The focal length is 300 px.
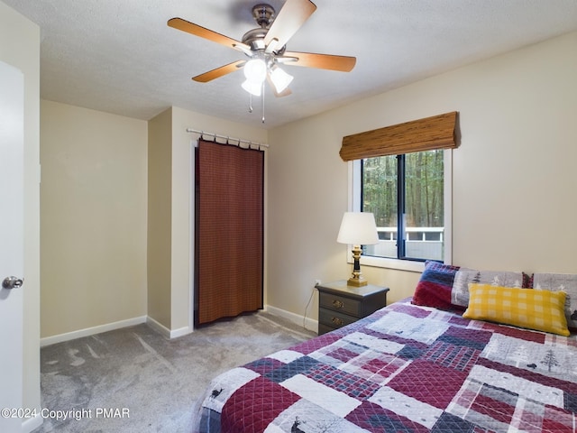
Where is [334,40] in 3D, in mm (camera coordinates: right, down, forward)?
(296, -1145, 1975)

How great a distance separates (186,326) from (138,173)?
1878 mm

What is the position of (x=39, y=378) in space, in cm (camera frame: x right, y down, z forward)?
(-155, 100, 189)

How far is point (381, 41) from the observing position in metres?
1.99

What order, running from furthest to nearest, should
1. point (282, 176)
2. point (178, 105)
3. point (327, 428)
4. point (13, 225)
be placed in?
1. point (282, 176)
2. point (178, 105)
3. point (13, 225)
4. point (327, 428)

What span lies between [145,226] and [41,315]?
1.31 meters

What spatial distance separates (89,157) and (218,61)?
201 centimetres

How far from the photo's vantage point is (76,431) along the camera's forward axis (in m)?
1.84

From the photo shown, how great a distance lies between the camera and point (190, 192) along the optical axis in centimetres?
338

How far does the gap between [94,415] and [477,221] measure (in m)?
2.98

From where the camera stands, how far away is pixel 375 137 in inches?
113

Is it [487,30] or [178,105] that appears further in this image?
[178,105]

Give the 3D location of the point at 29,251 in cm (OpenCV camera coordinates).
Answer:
(-158, 21, 185)

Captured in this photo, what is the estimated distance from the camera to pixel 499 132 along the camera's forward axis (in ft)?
7.14

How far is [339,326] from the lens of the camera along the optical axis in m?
2.62

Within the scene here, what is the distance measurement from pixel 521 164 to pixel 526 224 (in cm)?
41

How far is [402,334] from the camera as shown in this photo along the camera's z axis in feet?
5.45

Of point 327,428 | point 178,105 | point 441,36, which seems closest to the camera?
point 327,428

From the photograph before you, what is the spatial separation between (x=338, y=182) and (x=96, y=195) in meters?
2.67

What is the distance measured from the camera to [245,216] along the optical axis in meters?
3.84

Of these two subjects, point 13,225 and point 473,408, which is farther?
point 13,225

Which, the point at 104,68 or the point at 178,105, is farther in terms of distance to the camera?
the point at 178,105

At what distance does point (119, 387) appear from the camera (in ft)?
7.52
